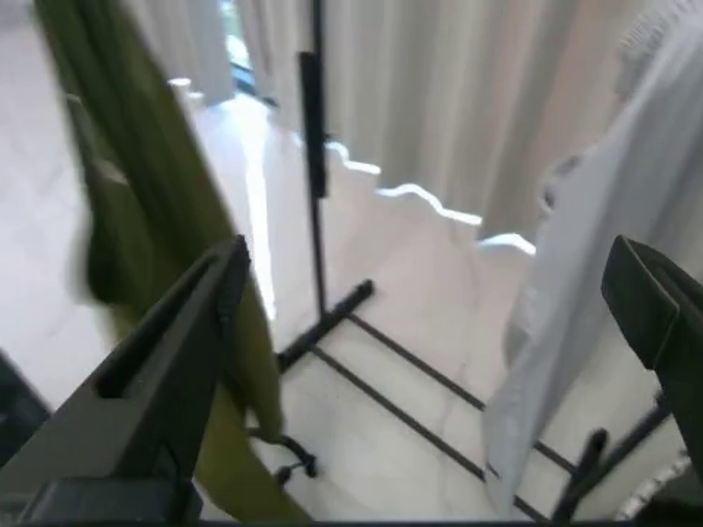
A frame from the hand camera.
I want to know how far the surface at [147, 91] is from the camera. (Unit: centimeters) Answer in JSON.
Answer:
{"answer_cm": 39.9}
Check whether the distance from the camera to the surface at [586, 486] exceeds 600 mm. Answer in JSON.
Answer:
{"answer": true}
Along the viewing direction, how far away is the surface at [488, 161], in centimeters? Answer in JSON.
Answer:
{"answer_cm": 143.4}
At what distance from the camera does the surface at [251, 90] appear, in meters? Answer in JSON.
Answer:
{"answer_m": 2.122}
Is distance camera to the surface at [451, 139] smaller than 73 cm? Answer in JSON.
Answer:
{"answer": false}
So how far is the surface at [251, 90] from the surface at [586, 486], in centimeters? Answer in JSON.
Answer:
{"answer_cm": 194.3}
